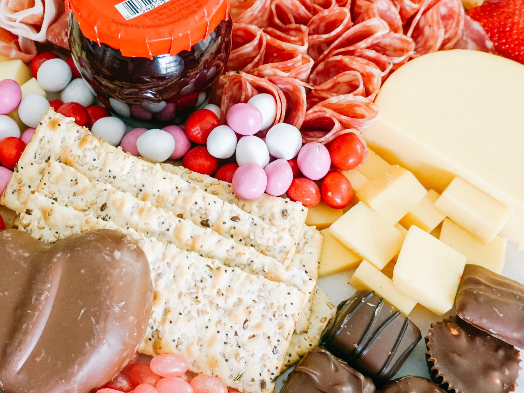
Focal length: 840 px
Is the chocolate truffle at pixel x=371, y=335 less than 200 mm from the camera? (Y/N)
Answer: N
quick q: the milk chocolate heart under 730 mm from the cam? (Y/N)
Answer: Y
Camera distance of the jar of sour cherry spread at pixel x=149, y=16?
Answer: In camera coordinates, the jar of sour cherry spread at pixel x=149, y=16 has a depth of 324 mm.
